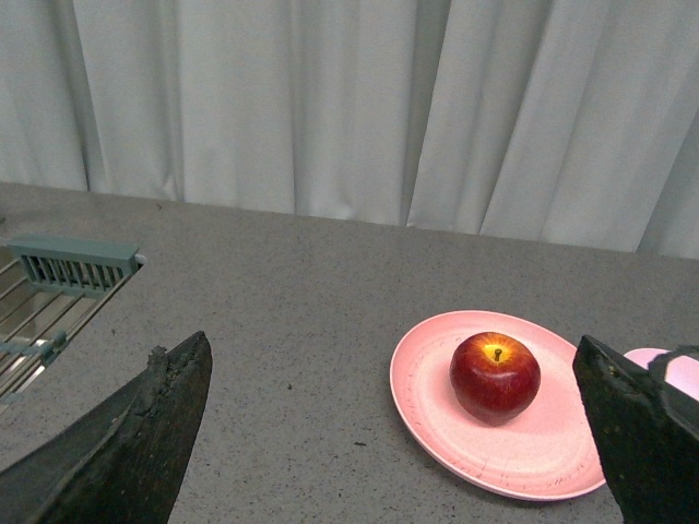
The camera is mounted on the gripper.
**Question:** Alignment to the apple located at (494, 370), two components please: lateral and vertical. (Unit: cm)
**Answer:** 12.0 right, then 20.6 down

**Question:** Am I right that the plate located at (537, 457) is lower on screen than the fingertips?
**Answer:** yes

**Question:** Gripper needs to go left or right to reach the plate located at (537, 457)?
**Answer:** right

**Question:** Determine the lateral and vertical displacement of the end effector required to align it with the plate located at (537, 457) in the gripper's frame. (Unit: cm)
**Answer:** 16.2 right, then 28.0 down

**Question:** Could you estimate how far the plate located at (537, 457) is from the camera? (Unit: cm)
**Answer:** 39.5

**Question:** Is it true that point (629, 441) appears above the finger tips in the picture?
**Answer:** no

